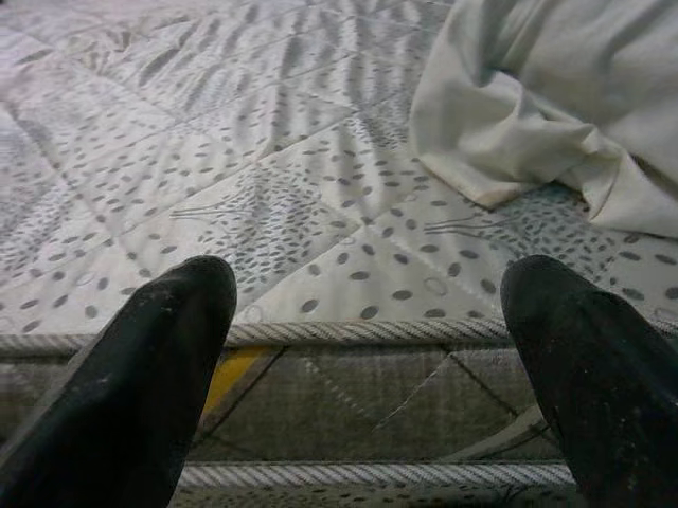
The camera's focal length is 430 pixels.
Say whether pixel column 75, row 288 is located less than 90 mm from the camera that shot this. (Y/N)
N.

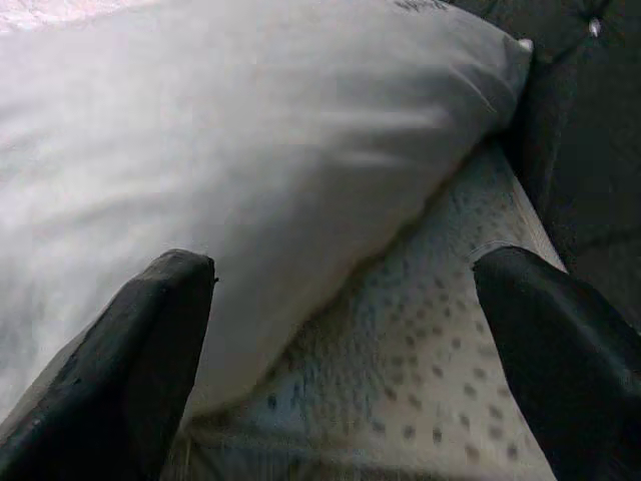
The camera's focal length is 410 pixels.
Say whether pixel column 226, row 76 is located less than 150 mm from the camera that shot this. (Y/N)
N.

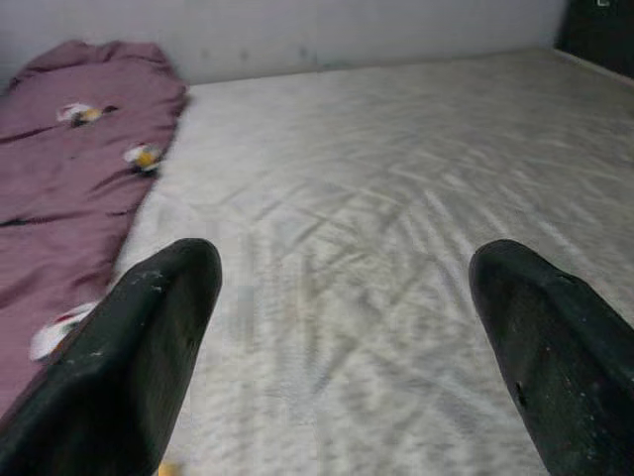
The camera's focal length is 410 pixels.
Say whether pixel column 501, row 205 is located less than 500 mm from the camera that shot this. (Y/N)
N.

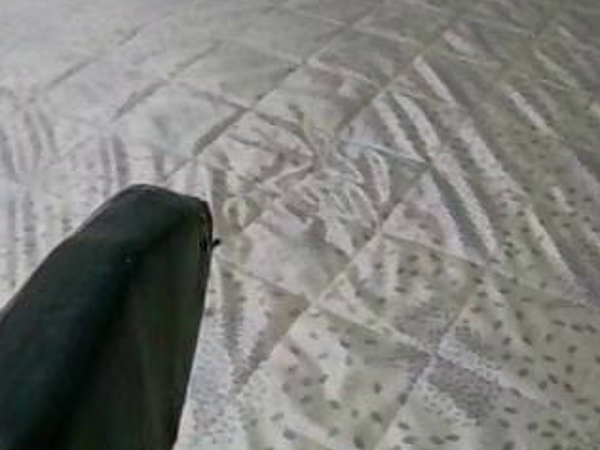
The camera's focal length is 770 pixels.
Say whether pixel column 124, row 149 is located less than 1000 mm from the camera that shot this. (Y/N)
Y.

